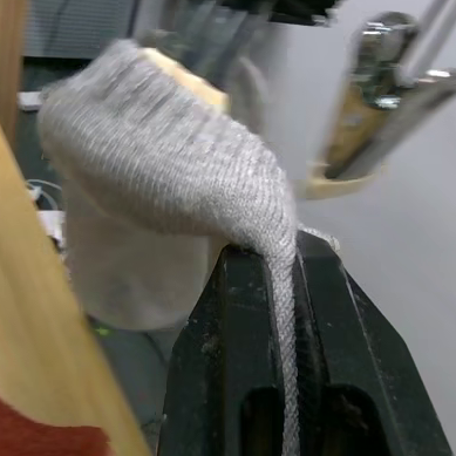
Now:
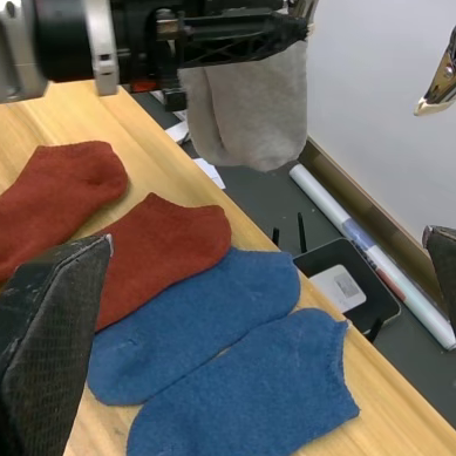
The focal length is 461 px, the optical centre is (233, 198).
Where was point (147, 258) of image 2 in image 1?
out of view
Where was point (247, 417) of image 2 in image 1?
out of view
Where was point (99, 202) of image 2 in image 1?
out of view
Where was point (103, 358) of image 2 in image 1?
out of view
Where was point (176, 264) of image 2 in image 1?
out of view
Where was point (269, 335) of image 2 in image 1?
out of view
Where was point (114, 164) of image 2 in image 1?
out of view
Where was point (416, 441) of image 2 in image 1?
out of view
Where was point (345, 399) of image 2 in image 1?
out of view
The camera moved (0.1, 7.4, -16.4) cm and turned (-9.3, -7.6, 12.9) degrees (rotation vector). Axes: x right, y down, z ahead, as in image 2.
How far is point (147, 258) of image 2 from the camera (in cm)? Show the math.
Same point in image 1: out of view, so can't triangulate
Depth: about 35.8 cm
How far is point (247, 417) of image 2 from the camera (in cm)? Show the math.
Same point in image 1: out of view, so can't triangulate
Depth: about 29.5 cm
